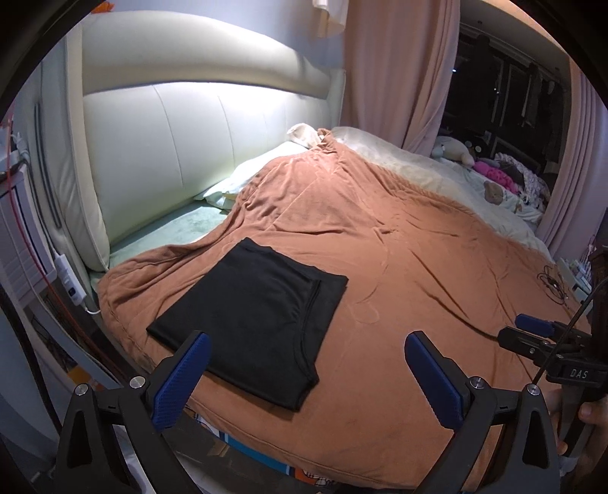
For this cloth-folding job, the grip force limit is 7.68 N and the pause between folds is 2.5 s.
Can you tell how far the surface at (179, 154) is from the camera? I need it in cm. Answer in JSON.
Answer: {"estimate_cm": 50}
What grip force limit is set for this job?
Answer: The grip force limit is 7.68 N.
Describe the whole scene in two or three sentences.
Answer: A bed with a pale padded headboard is covered by a rumpled orange-brown blanket, and a folded black piece of fabric lies on top. Pink curtains hang beside a dark window, with a pile of soft items near it. Gripper jaws with blue pads show at the bottom, and part of another device is held by a hand at the right.
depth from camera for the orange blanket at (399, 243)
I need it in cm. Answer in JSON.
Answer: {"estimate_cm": 65}
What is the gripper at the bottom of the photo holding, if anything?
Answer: Nothing; its jaws are open.
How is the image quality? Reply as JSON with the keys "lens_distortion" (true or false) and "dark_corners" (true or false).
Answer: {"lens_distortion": true, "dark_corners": true}
